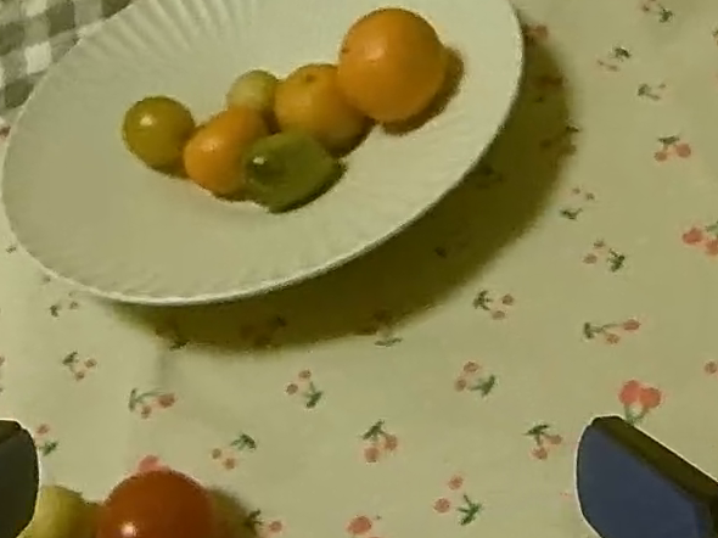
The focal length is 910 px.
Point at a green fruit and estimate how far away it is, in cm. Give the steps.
Location: (291, 164)
Endpoints: (254, 199), (316, 141)
Size in the image = √((316 - 254)² + (199 - 141)²) = 85 px
Actual size ≈ 3.1 cm
Distance from the camera = focal length × actual size / size in the image = 910 × 3.1 / 85 = 33.2 cm
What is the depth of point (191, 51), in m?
0.404
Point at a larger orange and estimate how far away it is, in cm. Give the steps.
Location: (392, 66)
Endpoints: (346, 32), (436, 96)
Size in the image = √((436 - 346)² + (96 - 32)²) = 110 px
Actual size ≈ 3.9 cm
Distance from the camera = focal length × actual size / size in the image = 910 × 3.9 / 110 = 32.3 cm
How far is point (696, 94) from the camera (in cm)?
31.6
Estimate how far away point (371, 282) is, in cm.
30.6
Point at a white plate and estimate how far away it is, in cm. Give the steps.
Location: (108, 224)
Endpoints: (8, 222), (516, 19)
Size in the image = √((516 - 8)² + (222 - 19)²) = 547 px
Actual size ≈ 20.3 cm
Distance from the camera = focal length × actual size / size in the image = 910 × 20.3 / 547 = 33.8 cm
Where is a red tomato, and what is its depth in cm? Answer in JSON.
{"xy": [156, 521], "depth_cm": 23.5}
